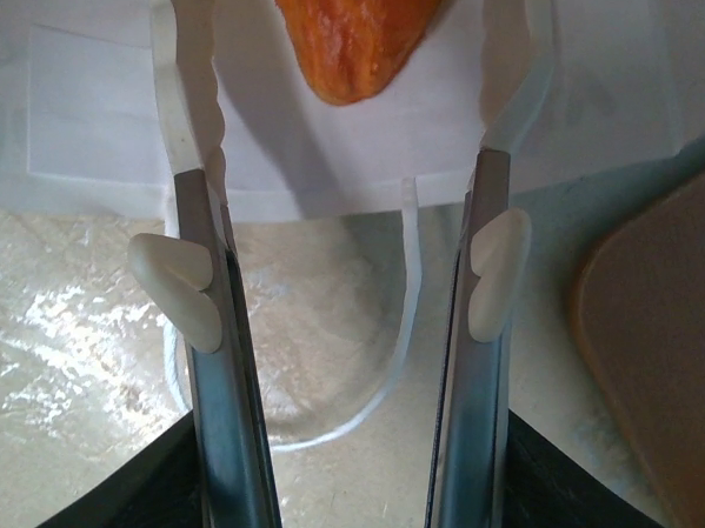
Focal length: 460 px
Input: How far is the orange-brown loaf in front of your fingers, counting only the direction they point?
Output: 0.09 meters.
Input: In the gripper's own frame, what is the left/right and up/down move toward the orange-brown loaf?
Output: Right 0.00 meters, up 0.07 meters.
